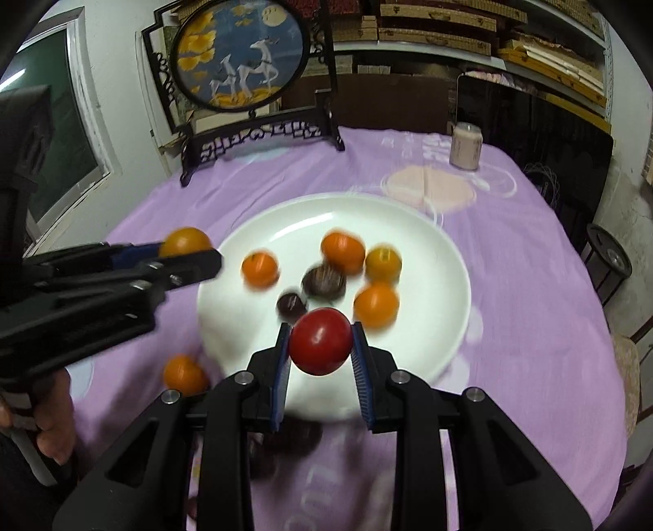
In terms of distance from the camera, does the spot at pixel [318, 118] exceed the spot at pixel [160, 119]? Write 1 for yes and 0 for no.
Answer:
0
How far is the spot at pixel [260, 462] from where the picture was taken, in centimeters? Use a full sentence.
Answer:
The distance between the camera and the spot at pixel [260, 462] comes out to 14.2 cm.
Compute the depth of the spot at pixel [144, 173] in camera coordinates. (Unit: centimeters) Answer in a sentence.
Answer:
Along the camera's viewing axis, the spot at pixel [144, 173] is 110.7 cm out.
hey which is further back, the spot at pixel [258, 465] or the spot at pixel [265, 410]
Answer in a sentence.
Answer:
Given the spot at pixel [258, 465] and the spot at pixel [265, 410], the farther one from the lens is the spot at pixel [258, 465].
Estimate depth: the spot at pixel [343, 293]. (Unit: centimeters) Tell me briefly.
Answer:
The spot at pixel [343, 293] sits 23.3 cm from the camera.
Not the pixel distance, the real one: how far is the spot at pixel [160, 119] from the spot at pixel [260, 462], in centimeters? Answer in a sentence.
Answer:
The distance of the spot at pixel [160, 119] from the spot at pixel [260, 462] is about 165.2 cm.
